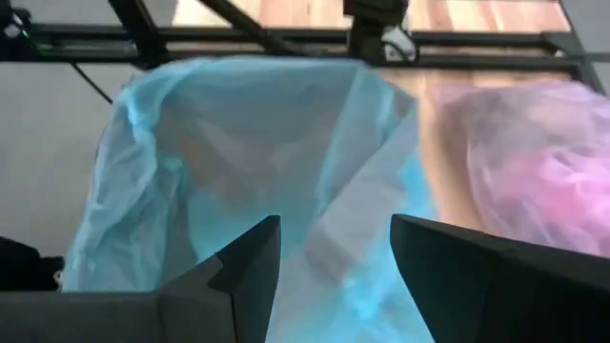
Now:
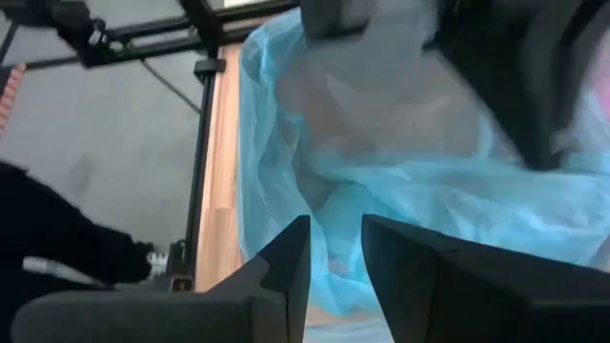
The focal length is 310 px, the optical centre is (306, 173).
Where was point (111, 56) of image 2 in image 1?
[33, 54]
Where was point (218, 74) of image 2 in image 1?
hidden
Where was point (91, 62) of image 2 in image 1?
[9, 56]
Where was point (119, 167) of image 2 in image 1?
[38, 166]
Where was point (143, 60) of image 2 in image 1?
[73, 64]
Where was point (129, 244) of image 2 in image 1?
[32, 257]
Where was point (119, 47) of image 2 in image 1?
[44, 45]
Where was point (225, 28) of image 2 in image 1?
[168, 46]
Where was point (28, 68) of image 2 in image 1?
out of view
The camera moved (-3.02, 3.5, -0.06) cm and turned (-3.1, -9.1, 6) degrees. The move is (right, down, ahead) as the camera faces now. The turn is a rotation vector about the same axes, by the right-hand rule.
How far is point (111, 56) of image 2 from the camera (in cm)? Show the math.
In image 1: (33, 54)
Lens distortion: small
Corrected for the turn = (33, 54) rotated by (3.1, 9.1, -6) degrees = (96, 74)
Shift in y = 74 - 56 = 18 px
Pixels from centre = 74 - 173 = -99 px
Depth = (focal length · move down - pixels from centre · move ahead) / shift = (310 · 3.5 - (-99) · (-0.06)) / 18 = (1085 - 5.94) / 18 = 1079.06 / 18 = 59.9 cm
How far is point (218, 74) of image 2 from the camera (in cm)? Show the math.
In image 1: hidden, so can't triangulate
Depth by eye ≈ 54.6 cm
